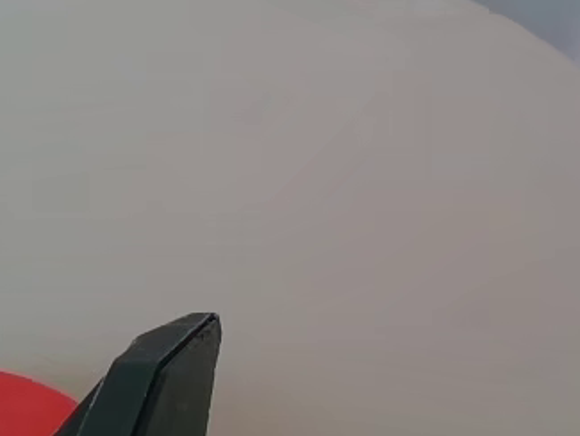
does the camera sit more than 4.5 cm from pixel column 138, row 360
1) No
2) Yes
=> 2
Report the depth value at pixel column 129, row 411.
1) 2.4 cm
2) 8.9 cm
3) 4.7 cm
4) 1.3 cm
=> 2
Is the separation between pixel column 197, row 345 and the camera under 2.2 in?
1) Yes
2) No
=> 2
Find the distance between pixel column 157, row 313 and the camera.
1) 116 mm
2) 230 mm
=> 2
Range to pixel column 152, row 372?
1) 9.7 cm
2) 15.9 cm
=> 1
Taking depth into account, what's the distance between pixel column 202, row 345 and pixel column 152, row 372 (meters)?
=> 0.018 m.
